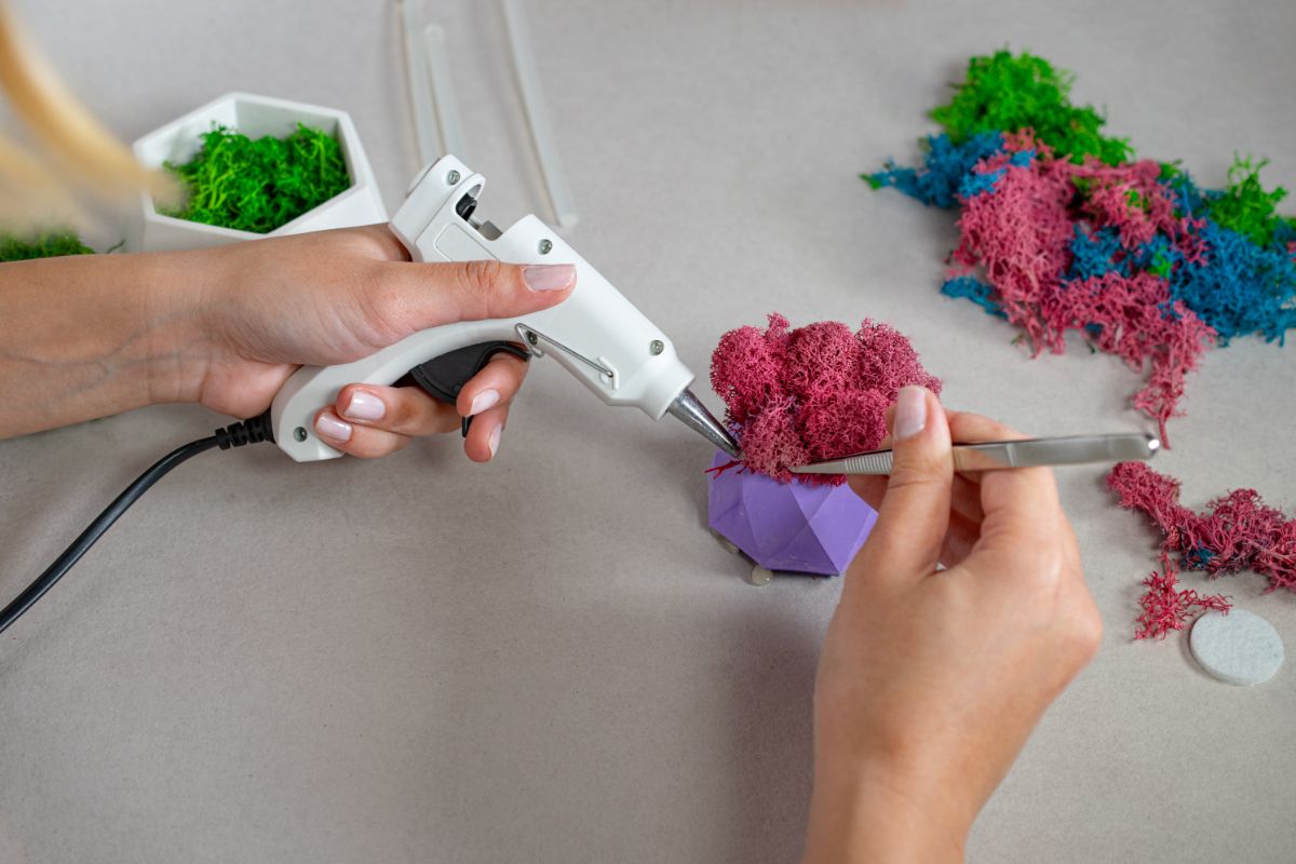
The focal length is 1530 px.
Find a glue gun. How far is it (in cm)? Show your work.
Position in the image: (466, 346)
Edges: (298, 369), (672, 346)
Size in pixels = √((672 − 298)² + (369 − 346)²) = 375 px
Real size ≈ 12.3 cm
Depth = focal length × real size ÷ size in pixels = 1530 × 12.3 ÷ 375 = 50.2 cm
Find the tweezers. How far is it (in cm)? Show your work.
Position in the image: (1004, 455)
Edges: (792, 470), (1160, 444)
Size in pixels = √((1160 − 792)² + (470 − 444)²) = 369 px
Real size ≈ 10.1 cm
Depth = focal length × real size ÷ size in pixels = 1530 × 10.1 ÷ 369 = 41.9 cm
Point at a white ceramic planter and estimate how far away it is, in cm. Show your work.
Position in the image: (253, 127)
Edges: (142, 197), (367, 158)
Size in pixels = √((367 − 142)² + (197 − 158)²) = 228 px
Real size ≈ 9.2 cm
Depth = focal length × real size ÷ size in pixels = 1530 × 9.2 ÷ 228 = 61.7 cm
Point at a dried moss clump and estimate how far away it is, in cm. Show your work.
Position in the image: (259, 177)
Edges: (162, 212), (345, 164)
Size in pixels = √((345 − 162)² + (212 − 164)²) = 189 px
Real size ≈ 7.6 cm
Depth = focal length × real size ÷ size in pixels = 1530 × 7.6 ÷ 189 = 61.5 cm
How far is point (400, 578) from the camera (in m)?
0.543
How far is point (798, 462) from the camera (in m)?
0.507
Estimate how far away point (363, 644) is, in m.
0.528
